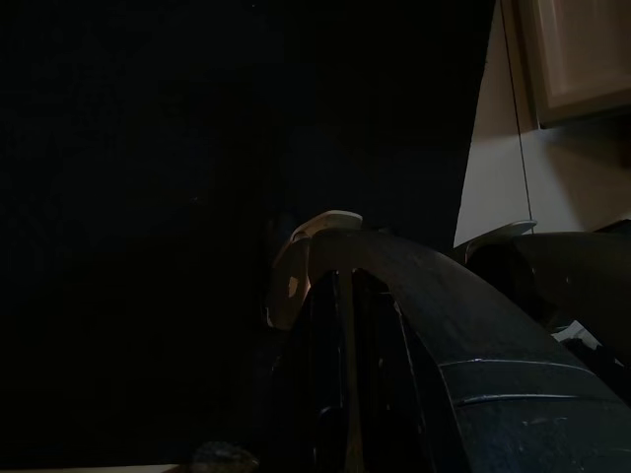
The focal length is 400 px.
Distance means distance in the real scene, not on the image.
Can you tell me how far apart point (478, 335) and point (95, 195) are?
517mm

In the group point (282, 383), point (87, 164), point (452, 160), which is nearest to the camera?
point (282, 383)

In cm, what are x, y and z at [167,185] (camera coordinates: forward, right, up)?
(53.9, -20.3, 6.6)

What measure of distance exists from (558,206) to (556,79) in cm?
24.0

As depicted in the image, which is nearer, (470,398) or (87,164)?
(470,398)

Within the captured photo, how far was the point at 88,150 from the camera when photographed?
0.507m

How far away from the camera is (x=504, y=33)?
70.8cm

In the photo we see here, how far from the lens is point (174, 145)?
539mm

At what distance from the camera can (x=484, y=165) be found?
28.44 inches

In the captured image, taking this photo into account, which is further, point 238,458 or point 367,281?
point 238,458

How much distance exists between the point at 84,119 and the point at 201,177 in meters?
0.158

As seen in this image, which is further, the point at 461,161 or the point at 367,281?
the point at 461,161

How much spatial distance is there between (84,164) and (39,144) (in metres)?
0.053

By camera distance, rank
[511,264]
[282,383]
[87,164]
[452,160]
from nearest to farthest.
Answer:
[282,383] < [511,264] < [87,164] < [452,160]

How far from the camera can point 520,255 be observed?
31.9 centimetres

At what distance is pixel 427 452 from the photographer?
2.54 inches

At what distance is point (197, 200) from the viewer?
55.2 cm

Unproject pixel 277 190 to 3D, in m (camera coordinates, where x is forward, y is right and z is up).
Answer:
(0.587, -0.060, 0.065)

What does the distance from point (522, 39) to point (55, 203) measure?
0.798m

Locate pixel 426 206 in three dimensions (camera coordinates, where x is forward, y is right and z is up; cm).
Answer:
(67.8, 18.1, 4.8)

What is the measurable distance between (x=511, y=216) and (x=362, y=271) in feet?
2.420

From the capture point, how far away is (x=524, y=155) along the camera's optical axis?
750mm

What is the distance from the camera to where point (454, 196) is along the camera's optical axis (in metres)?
0.699
